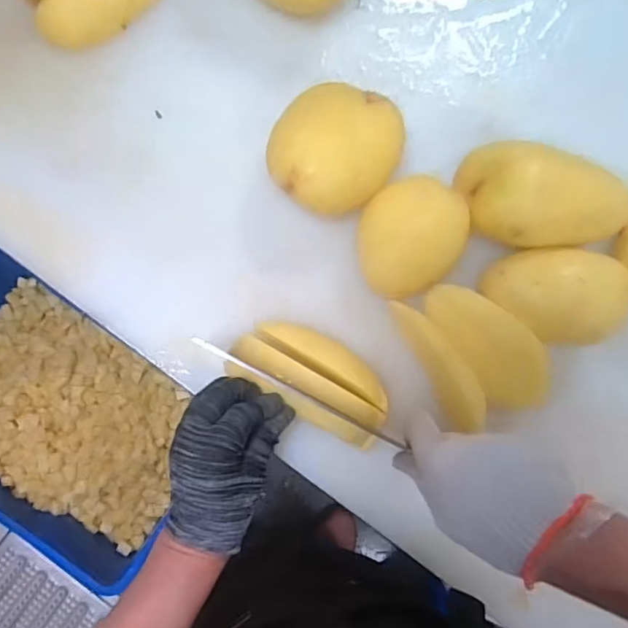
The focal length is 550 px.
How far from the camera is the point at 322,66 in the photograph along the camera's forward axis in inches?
20.61

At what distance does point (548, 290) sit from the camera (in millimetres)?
457

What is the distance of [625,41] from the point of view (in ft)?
1.844

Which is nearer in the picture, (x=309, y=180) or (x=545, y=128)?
(x=309, y=180)

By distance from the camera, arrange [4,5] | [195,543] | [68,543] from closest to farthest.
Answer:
[195,543] < [4,5] < [68,543]

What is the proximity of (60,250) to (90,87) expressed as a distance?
149 mm

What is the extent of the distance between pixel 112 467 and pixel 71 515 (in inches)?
5.62

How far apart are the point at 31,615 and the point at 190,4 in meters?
1.321

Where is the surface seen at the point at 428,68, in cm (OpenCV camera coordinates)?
(10.2, -22.6, 54.3)

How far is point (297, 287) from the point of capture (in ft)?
1.610

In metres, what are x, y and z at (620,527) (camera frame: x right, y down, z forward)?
(0.173, 0.124, 0.329)

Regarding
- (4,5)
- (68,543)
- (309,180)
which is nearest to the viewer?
(309,180)

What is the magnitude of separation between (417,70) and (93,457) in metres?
0.944

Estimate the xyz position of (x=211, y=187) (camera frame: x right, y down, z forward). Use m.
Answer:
(-0.092, -0.111, 0.488)

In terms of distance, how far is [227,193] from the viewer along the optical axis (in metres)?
0.490

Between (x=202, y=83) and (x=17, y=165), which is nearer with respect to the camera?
(x=17, y=165)

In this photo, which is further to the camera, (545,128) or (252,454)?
(545,128)

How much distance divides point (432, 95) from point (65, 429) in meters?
0.934

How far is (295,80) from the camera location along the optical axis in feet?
1.693

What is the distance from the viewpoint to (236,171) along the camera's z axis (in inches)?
19.51

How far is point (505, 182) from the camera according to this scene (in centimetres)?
45.4

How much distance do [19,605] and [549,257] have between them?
4.428 feet

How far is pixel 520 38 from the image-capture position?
56.3 cm
